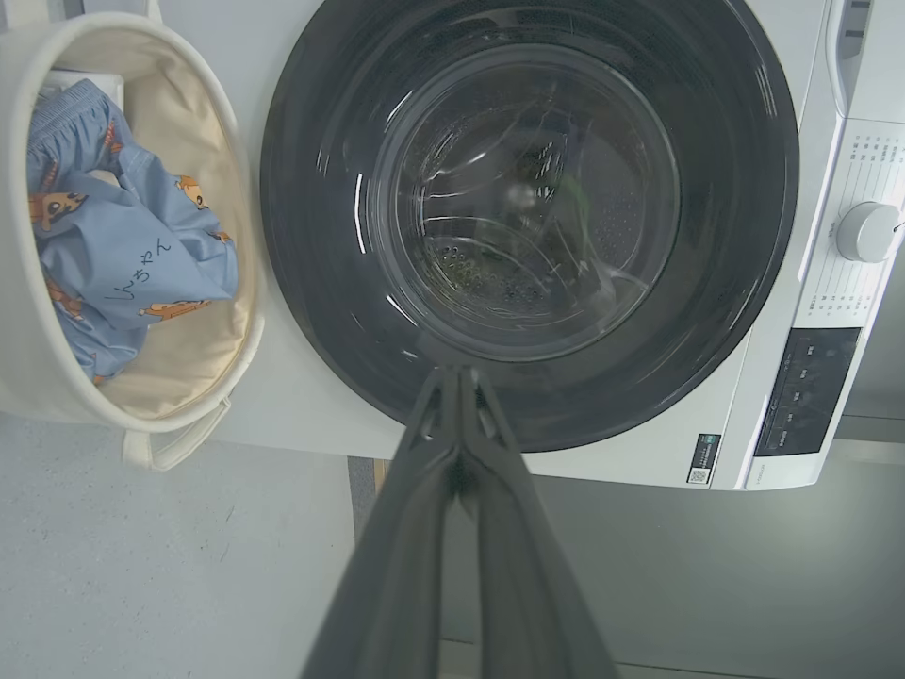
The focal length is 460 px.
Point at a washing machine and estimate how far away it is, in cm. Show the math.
Pixel: (588, 185)
Opposite edges: (259, 189), (895, 251)
Span in pixels = sqrt((895 - 259)^2 + (251 - 189)^2) = 639 px
Actual span: about 58.8 cm
Distance from the camera = focal length * actual span / span in pixels = 460 * 58.8 / 639 = 42.3 cm
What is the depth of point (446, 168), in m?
0.471
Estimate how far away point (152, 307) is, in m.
0.348
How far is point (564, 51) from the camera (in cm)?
41.0
